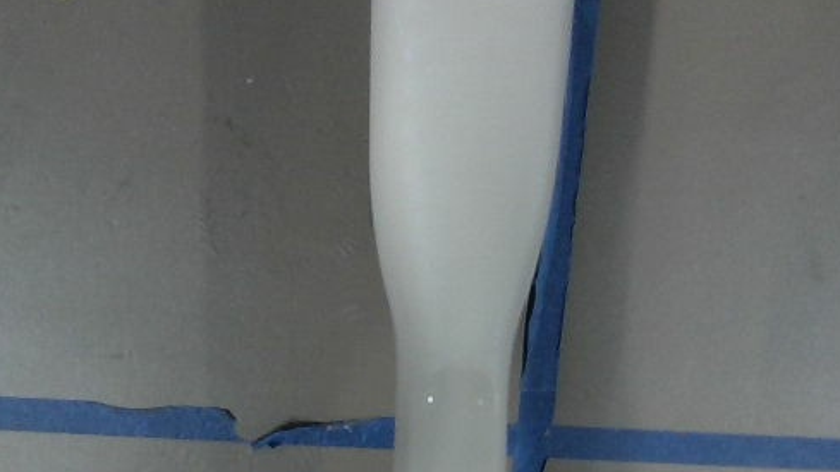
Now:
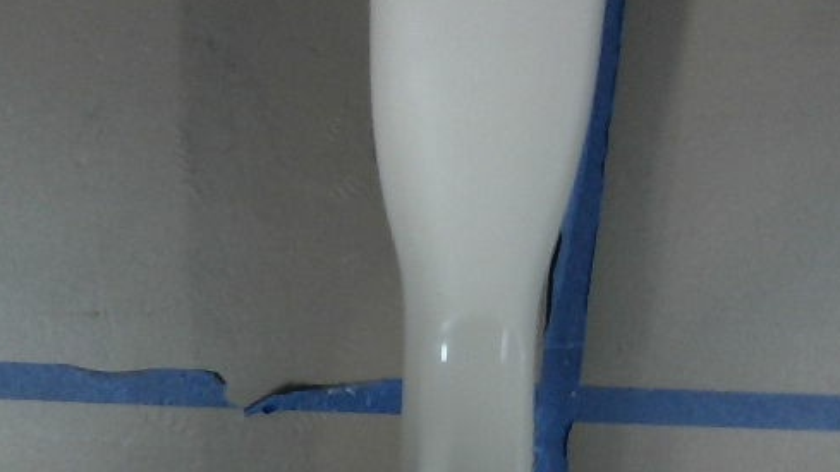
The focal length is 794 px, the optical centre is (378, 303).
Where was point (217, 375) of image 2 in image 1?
[228, 412]
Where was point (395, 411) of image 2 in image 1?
[388, 446]
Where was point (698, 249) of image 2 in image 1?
[656, 305]
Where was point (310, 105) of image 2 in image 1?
[315, 176]
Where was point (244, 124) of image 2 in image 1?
[257, 192]
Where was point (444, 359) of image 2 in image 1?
[428, 402]
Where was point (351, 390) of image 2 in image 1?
[348, 427]
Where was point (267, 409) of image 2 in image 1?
[272, 443]
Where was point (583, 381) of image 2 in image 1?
[556, 422]
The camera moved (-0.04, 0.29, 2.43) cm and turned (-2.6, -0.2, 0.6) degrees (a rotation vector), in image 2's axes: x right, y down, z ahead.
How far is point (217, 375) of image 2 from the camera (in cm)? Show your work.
Match in image 1: (228, 412)
Lens distortion: small
With the camera's turn undone = (228, 412) rotated by (2.6, 0.2, -0.6) degrees = (233, 377)
Shift in x = 233 − 217 = 16 px
Pixels from centre = 233 − 378 = -145 px
Depth = (focal length × move right − pixels from centre × move ahead) / shift = (794 × (-0.04) − (-145) × 2.43) / 16 = (-31.76 − (-352.35)) / 16 = 320.59 / 16 = 20.0 cm
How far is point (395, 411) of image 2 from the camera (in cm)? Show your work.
Match in image 1: (388, 446)
Lens distortion: small
With the camera's turn undone = (388, 446) rotated by (2.6, 0.2, -0.6) degrees = (392, 409)
Shift in x = 392 − 395 = -3 px, too small to triangulate
Estimated depth ≈ 20.2 cm
